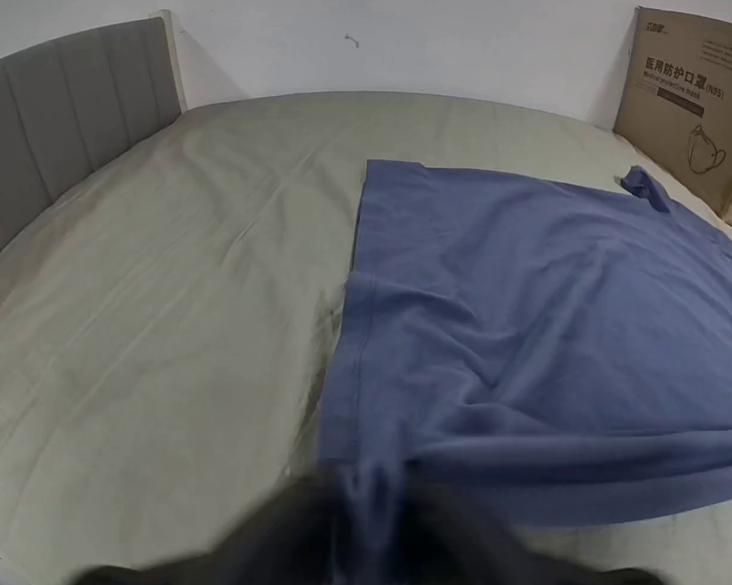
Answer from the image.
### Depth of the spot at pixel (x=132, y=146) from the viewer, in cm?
72

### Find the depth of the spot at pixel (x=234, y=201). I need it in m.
0.38

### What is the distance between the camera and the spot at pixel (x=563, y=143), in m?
0.63

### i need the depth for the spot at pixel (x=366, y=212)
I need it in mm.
346

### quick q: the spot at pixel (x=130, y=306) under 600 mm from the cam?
Yes

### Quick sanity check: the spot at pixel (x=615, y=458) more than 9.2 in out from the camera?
No

